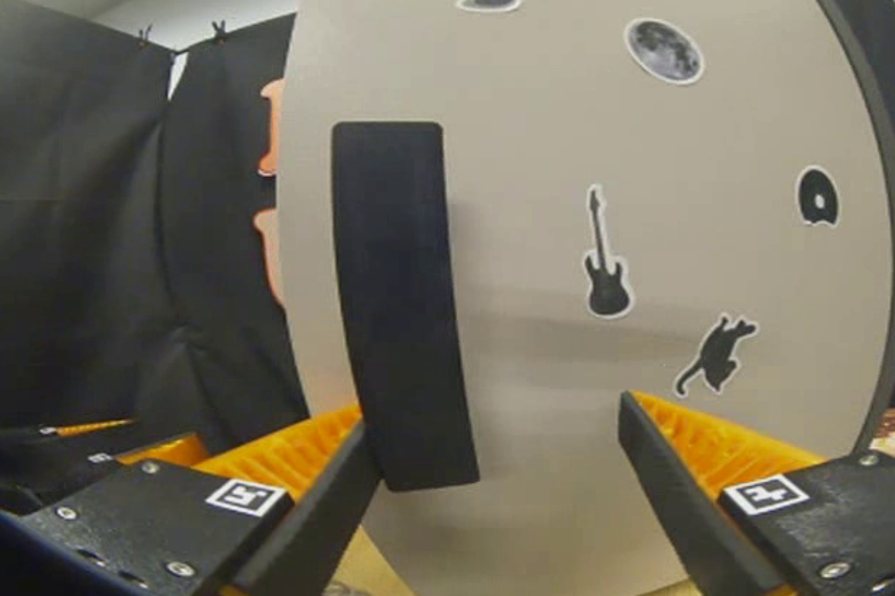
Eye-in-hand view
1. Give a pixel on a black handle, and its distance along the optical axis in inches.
(399, 303), 4.7 in
